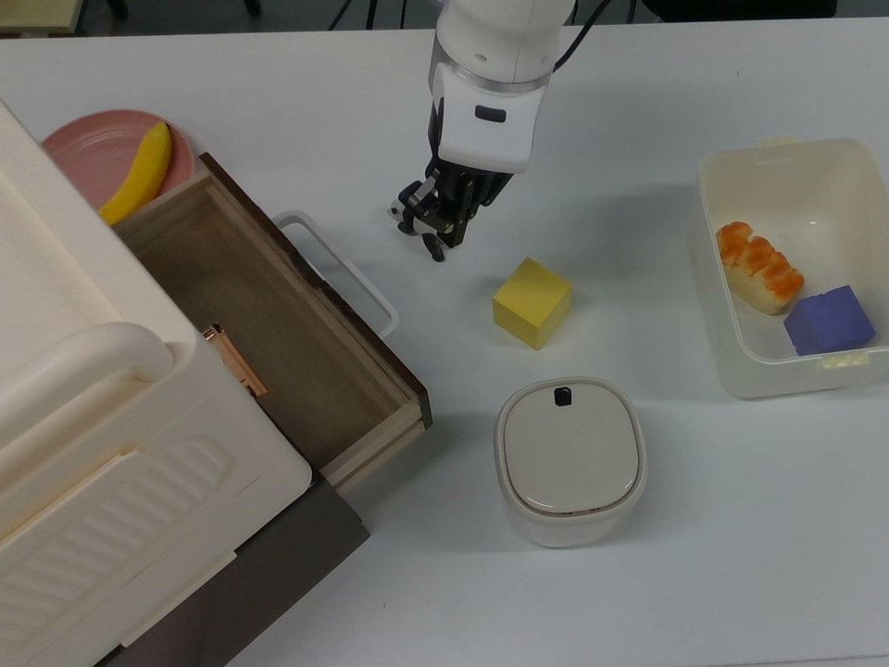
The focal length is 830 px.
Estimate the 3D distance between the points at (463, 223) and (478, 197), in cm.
4.1
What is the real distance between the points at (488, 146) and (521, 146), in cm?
2.3
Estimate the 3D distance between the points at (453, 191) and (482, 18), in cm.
18.2
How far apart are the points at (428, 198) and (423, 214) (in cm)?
1.5
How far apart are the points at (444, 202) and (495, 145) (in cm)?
17.8
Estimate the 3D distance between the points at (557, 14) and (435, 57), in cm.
9.9
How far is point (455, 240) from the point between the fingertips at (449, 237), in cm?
1.5
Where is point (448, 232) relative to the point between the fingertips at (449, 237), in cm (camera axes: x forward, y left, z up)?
-2.6, -0.2, 0.1
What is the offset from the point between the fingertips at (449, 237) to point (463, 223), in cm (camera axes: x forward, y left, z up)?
-2.7, -1.6, 0.9
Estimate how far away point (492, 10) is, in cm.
51.5
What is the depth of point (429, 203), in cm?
67.7
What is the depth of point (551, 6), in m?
0.519
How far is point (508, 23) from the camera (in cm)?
52.1
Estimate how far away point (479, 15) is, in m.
0.522
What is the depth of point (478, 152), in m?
0.558
